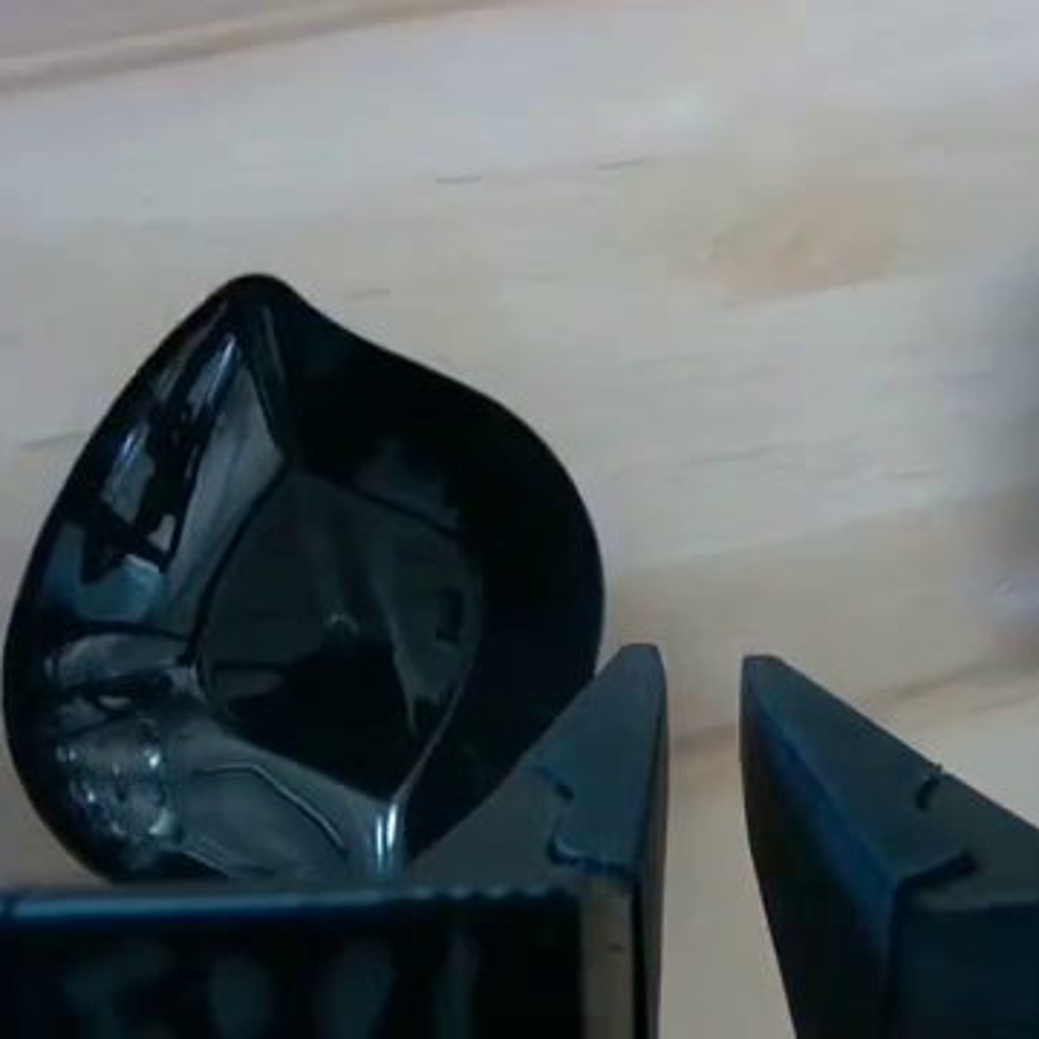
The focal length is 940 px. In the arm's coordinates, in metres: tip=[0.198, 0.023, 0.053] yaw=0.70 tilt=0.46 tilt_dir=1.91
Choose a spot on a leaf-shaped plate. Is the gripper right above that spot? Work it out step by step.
Leaf-shaped plate: pixel (290, 593)
Spot straight below the gripper: (629, 661)
Error right in the picture ≈ -0.056 m
Error up in the picture ≈ 0.012 m
Picture right, in the arm's axes = (cos(yaw), sin(yaw)) = (cos(0.70), sin(0.70)) = (0.765, 0.644)
Picture up, in the arm's axes = (-sin(yaw), cos(yaw)) = (-0.644, 0.765)
Move = error right · picture right + error up · picture up = -0.056 · (0.765, 0.644) + 0.012 · (-0.644, 0.765) = (-0.051, -0.027) m
Target = tip + move = (0.198, 0.023) + (-0.051, -0.027) = (0.147, -0.004) m
Distance to move = √((-0.051)² + (-0.027)²) = 0.058 m
Lined up (within 0.02 m)? 0.058 ≥ 0.02, so no
